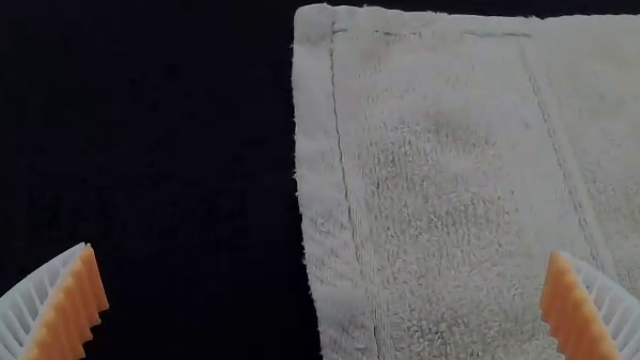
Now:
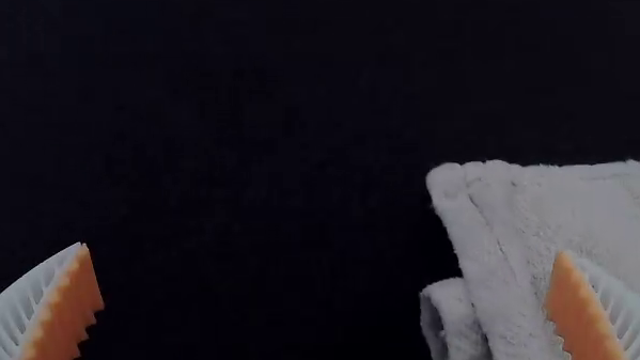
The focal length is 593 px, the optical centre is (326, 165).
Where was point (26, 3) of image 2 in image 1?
out of view
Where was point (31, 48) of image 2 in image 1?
out of view
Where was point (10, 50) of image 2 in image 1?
out of view
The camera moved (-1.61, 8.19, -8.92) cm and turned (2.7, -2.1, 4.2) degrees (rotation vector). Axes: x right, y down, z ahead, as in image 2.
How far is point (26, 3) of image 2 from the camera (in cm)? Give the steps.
Same point in image 1: out of view, so can't triangulate
Depth ≈ 27.8 cm
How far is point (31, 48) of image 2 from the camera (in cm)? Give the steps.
Same point in image 1: out of view, so can't triangulate
Depth ≈ 25.7 cm
